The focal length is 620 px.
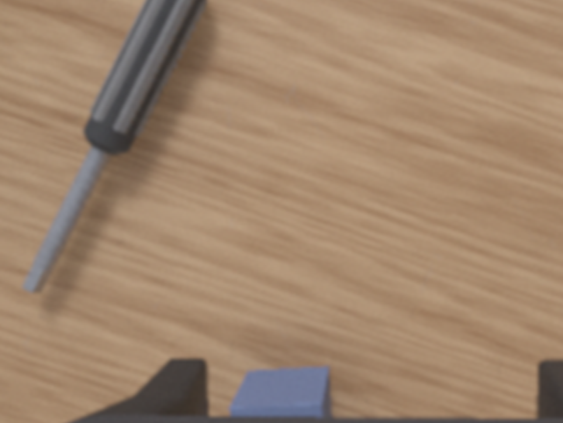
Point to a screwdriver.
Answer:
[126, 101]

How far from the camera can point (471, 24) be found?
0.21 metres

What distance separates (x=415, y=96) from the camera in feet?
0.73

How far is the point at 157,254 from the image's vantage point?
0.808 ft

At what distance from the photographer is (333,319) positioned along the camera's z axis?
240mm

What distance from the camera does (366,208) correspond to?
0.23 metres

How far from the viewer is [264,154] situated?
0.768 feet
